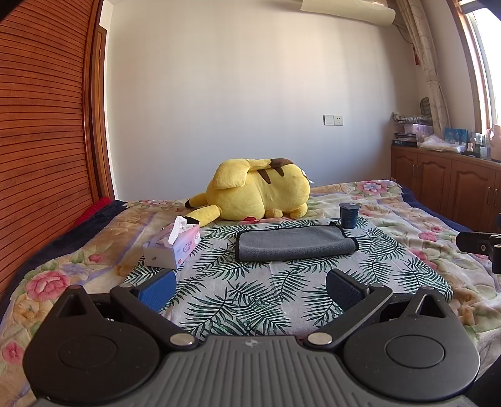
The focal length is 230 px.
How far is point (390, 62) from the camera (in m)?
1.49
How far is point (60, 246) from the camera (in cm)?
50.6
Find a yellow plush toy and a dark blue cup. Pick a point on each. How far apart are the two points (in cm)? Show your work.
Yellow plush toy: at (257, 193), depth ≈ 80.9 cm
Dark blue cup: at (349, 214), depth ≈ 63.6 cm
Difference in the image plane ≈ 27.5 cm
Depth difference = 80.9 − 63.6 = 17.3 cm
Total distance = √(difference in the image plane² + depth difference²) = √(27.5² + 17.3²) = 32.5 cm
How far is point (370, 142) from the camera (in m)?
1.73
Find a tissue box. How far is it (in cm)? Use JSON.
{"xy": [174, 247], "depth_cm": 47.1}
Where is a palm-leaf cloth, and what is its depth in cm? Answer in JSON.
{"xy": [238, 301], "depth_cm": 37.9}
